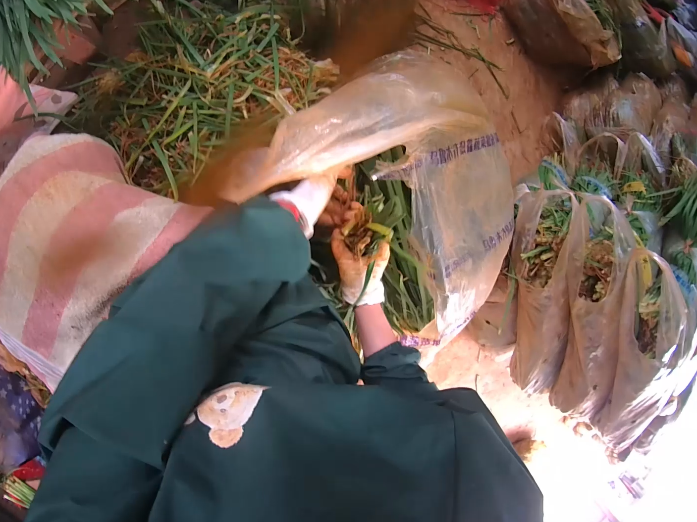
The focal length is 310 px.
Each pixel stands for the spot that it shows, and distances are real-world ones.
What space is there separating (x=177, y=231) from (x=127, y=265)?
6.4 centimetres

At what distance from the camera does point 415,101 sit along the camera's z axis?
28.3 centimetres

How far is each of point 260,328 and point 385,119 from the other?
0.788 feet

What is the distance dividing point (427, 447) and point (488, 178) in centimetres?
42.9

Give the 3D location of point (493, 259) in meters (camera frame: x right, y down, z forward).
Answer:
(0.249, -0.003, 0.481)

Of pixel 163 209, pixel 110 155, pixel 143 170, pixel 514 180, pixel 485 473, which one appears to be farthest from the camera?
pixel 514 180

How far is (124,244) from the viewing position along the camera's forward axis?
0.218 meters

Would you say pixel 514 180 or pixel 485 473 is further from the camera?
pixel 514 180

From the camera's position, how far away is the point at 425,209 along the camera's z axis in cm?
38.3

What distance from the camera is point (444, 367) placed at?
1.037 meters

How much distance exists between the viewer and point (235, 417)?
0.180 meters

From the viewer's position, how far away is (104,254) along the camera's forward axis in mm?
203

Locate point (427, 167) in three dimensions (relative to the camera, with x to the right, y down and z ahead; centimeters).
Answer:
(10.6, -12.2, 37.8)

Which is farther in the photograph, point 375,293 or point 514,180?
point 514,180

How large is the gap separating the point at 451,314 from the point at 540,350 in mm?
383

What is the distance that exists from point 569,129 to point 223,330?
3.458 ft

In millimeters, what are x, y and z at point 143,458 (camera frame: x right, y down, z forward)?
(-117, 119, 121)

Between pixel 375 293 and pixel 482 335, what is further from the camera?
pixel 482 335

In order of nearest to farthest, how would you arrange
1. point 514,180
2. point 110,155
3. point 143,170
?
1. point 110,155
2. point 143,170
3. point 514,180

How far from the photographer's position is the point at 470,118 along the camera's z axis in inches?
15.21

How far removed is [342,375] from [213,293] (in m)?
0.210

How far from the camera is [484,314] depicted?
2.593 feet

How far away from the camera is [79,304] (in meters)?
0.202
